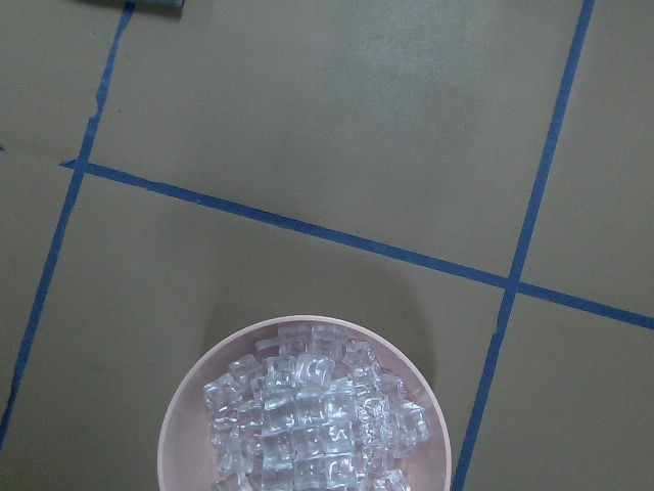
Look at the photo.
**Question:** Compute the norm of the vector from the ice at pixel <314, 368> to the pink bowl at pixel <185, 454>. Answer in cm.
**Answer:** 11.6

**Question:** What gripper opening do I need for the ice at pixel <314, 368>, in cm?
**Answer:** 2.8

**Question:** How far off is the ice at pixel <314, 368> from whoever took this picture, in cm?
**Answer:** 35.7

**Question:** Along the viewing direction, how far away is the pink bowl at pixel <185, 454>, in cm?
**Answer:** 35.5

